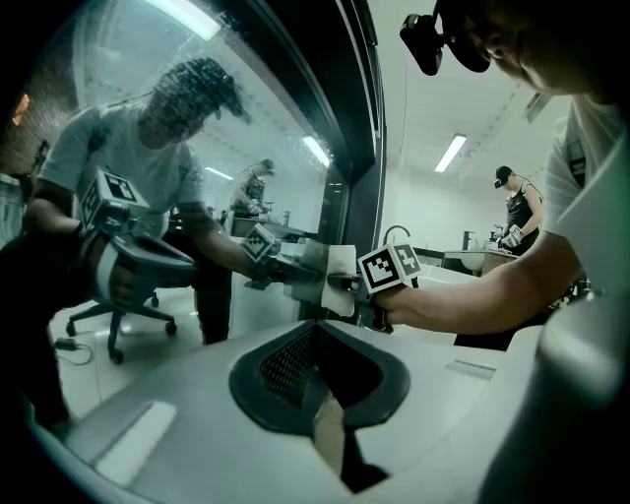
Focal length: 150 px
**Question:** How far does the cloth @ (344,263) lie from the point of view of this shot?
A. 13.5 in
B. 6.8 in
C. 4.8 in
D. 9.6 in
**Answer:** A. 13.5 in

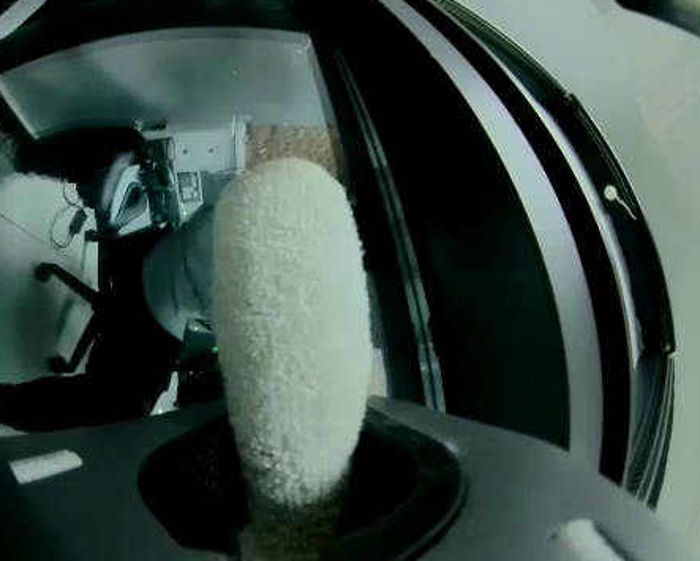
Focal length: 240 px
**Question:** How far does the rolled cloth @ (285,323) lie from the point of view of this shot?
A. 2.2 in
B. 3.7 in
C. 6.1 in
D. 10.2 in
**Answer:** A. 2.2 in

